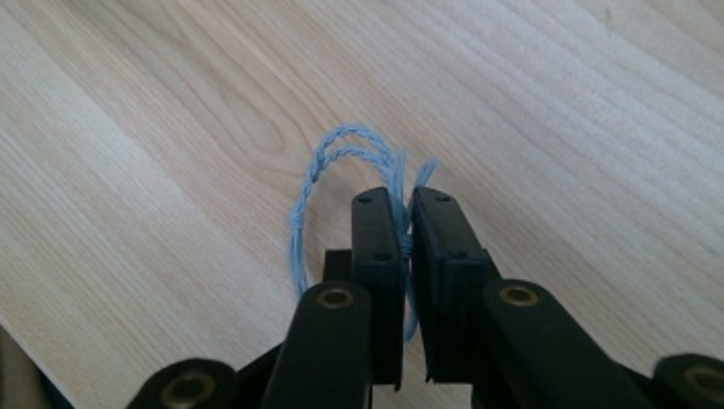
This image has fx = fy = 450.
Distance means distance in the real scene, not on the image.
point <338, 87> distance from point <611, 107> ... 8.9 centimetres
range point <383, 399> to point <344, 190> ... 6.9 centimetres
closer to viewer point <363, 229> vs point <132, 366> ... point <363, 229>
